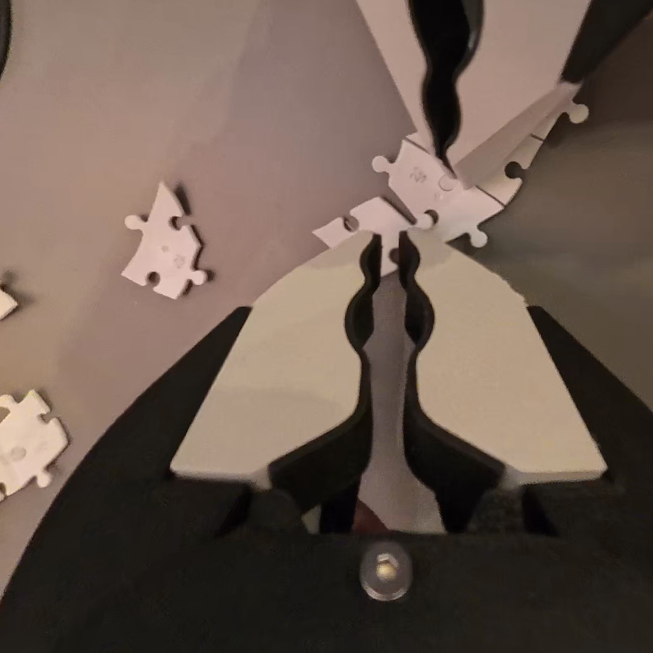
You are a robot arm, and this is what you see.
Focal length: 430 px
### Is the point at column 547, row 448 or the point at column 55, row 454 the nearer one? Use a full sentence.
Comparing how far the point at column 547, row 448 and the point at column 55, row 454 are from the camera, the nearer is the point at column 547, row 448.

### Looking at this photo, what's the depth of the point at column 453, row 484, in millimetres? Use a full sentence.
Judging by eye, the point at column 453, row 484 is 72 mm from the camera.

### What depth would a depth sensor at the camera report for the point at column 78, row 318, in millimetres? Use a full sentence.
Seen from the camera, the point at column 78, row 318 lies at a depth of 194 mm.

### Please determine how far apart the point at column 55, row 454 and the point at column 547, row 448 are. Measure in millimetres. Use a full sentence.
From the point at column 55, row 454 to the point at column 547, row 448 it is 210 mm.

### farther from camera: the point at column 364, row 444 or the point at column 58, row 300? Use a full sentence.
For the point at column 364, row 444 versus the point at column 58, row 300, the deeper object is the point at column 58, row 300.

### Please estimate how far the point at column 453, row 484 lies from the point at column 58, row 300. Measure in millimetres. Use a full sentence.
The point at column 58, row 300 lies at a distance from the point at column 453, row 484 of about 179 mm.

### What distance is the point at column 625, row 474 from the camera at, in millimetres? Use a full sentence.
The camera is separated from the point at column 625, row 474 by 60 mm.

